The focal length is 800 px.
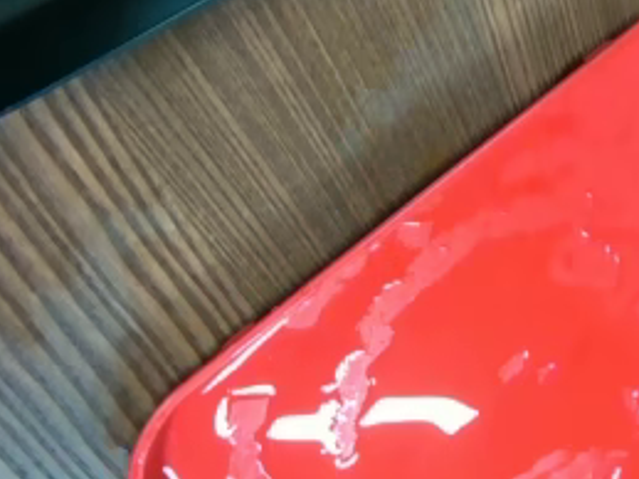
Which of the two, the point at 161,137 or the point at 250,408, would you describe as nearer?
the point at 161,137

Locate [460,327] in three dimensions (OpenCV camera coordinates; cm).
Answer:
(5.8, 3.6, 32.3)

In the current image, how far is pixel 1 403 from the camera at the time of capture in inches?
10.51

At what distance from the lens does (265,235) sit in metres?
0.28

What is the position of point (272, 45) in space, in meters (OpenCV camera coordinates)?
(-0.013, -0.058, 0.249)

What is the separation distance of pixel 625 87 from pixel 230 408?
194 mm

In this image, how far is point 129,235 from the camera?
0.26m

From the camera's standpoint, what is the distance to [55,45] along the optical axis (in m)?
0.21

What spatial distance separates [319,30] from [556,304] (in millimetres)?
164

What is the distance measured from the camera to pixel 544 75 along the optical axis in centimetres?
29.0

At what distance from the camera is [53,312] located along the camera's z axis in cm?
26.1

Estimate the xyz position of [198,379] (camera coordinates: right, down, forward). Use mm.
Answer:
(-39, 47, 285)

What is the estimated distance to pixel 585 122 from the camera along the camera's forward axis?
303mm

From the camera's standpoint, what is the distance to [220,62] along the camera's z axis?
246 mm

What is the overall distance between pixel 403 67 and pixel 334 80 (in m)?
0.03

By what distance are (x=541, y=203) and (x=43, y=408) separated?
0.19 metres

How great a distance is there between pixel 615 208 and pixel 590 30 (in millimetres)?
81

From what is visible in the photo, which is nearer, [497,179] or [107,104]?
[107,104]

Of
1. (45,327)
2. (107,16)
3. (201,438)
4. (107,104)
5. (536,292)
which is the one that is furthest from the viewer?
(536,292)

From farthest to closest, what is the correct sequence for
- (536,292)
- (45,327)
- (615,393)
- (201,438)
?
(615,393)
(536,292)
(201,438)
(45,327)

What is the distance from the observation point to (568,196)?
0.32m

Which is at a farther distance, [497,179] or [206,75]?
[497,179]

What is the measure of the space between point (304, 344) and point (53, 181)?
0.334 ft
